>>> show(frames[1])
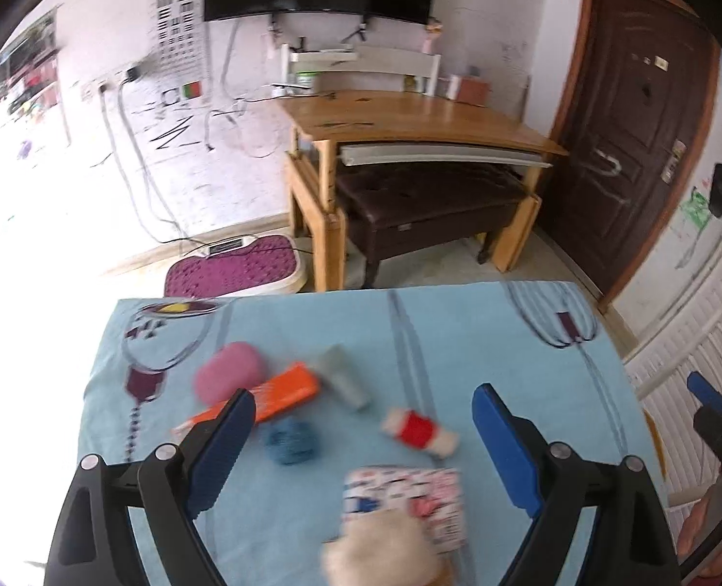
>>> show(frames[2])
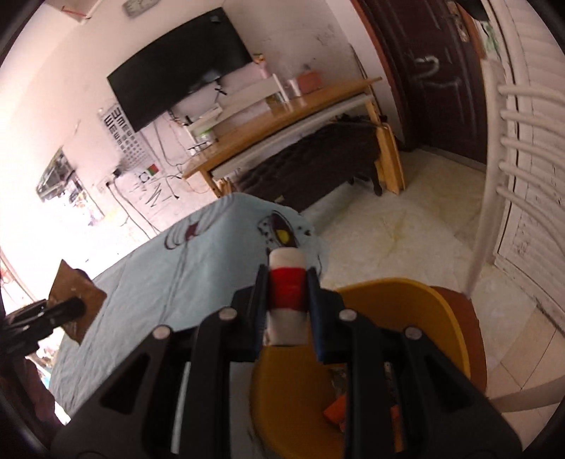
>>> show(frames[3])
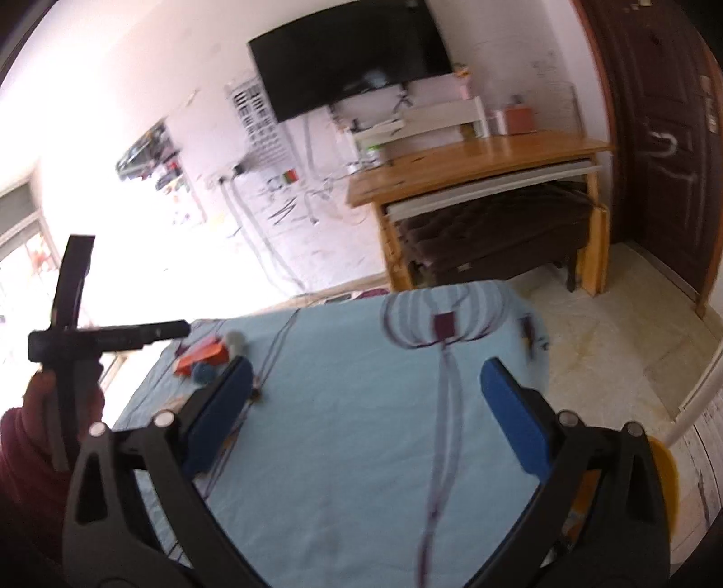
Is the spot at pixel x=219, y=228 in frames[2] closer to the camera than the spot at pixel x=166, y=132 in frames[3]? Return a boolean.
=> true
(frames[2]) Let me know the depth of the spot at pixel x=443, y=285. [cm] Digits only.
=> 72.7
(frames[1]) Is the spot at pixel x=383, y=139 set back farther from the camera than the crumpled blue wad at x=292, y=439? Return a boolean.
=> true
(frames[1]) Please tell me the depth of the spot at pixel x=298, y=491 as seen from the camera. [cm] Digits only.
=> 16.5
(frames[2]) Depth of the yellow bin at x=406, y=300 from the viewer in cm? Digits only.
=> 22.8
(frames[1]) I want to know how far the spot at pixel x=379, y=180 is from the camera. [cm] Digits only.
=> 102.9
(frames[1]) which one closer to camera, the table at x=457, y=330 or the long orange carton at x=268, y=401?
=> long orange carton
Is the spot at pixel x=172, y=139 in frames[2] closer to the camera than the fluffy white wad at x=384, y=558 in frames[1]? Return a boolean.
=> false
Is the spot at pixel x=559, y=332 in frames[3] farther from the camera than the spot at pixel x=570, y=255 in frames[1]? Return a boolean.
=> false
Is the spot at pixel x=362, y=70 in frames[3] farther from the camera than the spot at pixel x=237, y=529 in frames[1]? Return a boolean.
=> true
